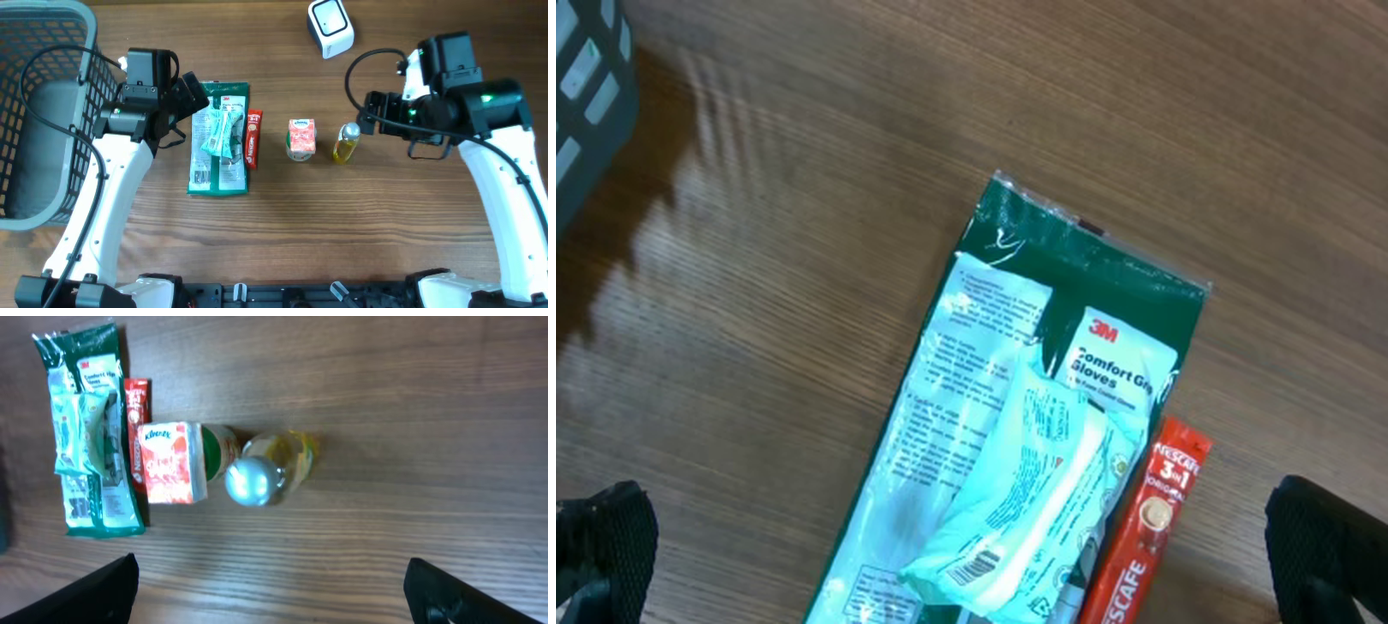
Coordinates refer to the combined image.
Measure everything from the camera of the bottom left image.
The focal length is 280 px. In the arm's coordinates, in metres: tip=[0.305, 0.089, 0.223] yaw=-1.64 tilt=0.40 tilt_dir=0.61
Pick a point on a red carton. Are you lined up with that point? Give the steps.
Red carton: pixel (171, 462)
Where the gripper would land: (323, 475)
Gap right in the picture: about -0.124 m
Gap up in the picture: about 0.021 m
Picture right, in the arm's axes = (cos(yaw), sin(yaw)) = (cos(-1.64), sin(-1.64)) = (-0.069, -0.998)
Picture up, in the arm's axes = (-sin(yaw), cos(yaw)) = (0.998, -0.069)
Move = gap right * picture right + gap up * picture up = -0.124 * (-0.069, -0.998) + 0.021 * (0.998, -0.069) = (0.030, 0.122) m
Target = tip + move = (0.305, 0.089) + (0.030, 0.122) = (0.335, 0.211) m
Length of the move = sqrt(0.030^2 + 0.122^2) = 0.126 m
Lined up (within 0.02 m)? 0.126 >= 0.02, so no
